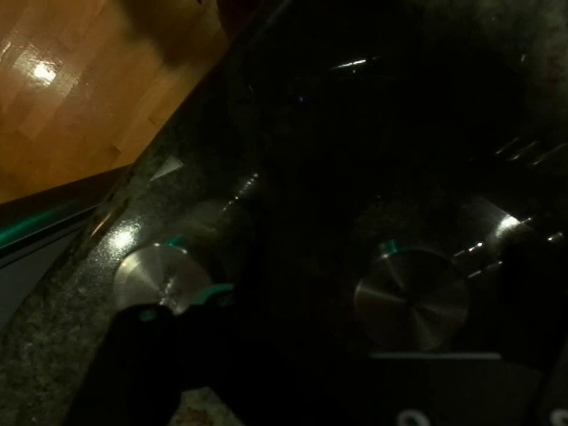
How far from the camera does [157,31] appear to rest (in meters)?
1.143

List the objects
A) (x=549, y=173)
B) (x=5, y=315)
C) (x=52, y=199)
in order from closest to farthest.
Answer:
(x=549, y=173) < (x=5, y=315) < (x=52, y=199)

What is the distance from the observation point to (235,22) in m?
1.116

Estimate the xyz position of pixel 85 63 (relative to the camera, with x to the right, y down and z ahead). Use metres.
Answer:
(-0.533, -0.404, 1.191)

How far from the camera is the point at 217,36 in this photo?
3.713ft

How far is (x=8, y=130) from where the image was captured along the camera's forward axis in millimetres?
1275

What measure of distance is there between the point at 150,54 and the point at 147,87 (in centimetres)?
8.4

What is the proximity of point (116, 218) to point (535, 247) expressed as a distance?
250mm

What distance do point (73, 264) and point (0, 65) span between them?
1218 mm

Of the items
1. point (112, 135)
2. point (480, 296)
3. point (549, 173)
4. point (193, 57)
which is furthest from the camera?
point (112, 135)

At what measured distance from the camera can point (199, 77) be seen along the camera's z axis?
1163 mm

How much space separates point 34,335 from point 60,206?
1.294 ft

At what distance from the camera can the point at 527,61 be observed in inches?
8.75

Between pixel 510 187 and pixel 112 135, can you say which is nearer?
pixel 510 187

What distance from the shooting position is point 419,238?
25.2 cm

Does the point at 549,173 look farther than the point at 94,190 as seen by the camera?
No

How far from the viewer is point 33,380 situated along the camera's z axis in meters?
0.307

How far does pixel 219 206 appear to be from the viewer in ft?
0.802

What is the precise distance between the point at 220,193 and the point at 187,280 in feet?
0.310

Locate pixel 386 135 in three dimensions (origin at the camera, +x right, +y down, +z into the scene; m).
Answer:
(0.057, -0.043, 0.239)

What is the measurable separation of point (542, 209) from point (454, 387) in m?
0.193

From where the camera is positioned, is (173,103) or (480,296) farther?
(173,103)

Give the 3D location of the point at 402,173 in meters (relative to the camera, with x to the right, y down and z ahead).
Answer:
(0.067, -0.022, 0.244)
